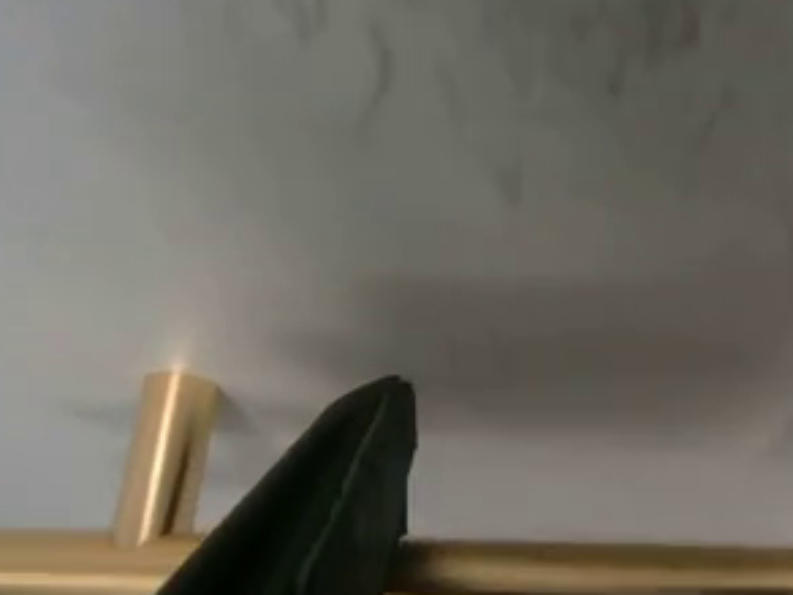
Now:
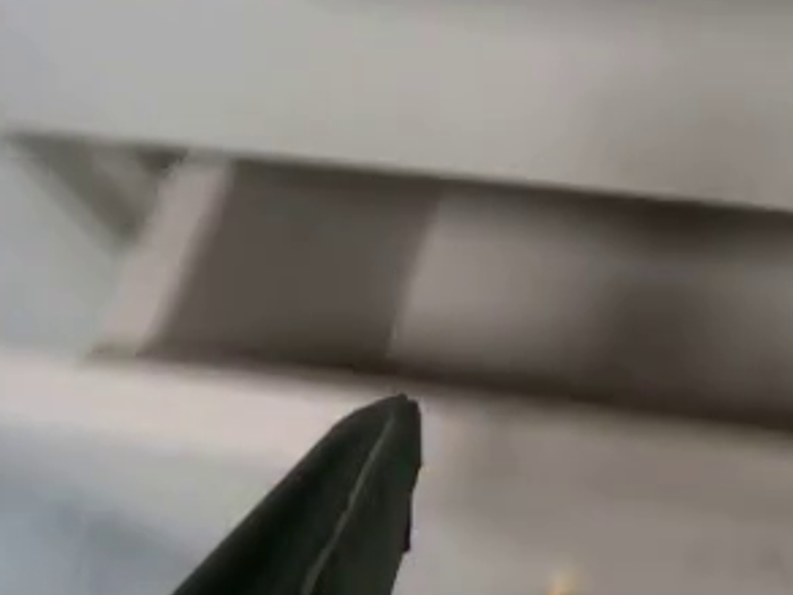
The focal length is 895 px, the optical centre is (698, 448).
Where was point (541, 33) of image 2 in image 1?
out of view
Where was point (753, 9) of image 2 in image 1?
out of view
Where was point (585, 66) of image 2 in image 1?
out of view
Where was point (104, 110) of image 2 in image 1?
out of view
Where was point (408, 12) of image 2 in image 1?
out of view
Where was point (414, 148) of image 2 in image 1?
out of view
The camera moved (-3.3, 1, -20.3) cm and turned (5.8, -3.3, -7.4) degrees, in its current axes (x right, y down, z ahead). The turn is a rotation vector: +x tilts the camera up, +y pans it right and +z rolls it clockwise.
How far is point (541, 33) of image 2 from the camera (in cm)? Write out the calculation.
Match in image 1: out of view, so can't triangulate
Estimated depth ≈ 16.7 cm
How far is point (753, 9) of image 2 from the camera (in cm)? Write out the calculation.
Match in image 1: out of view, so can't triangulate
Estimated depth ≈ 15.6 cm
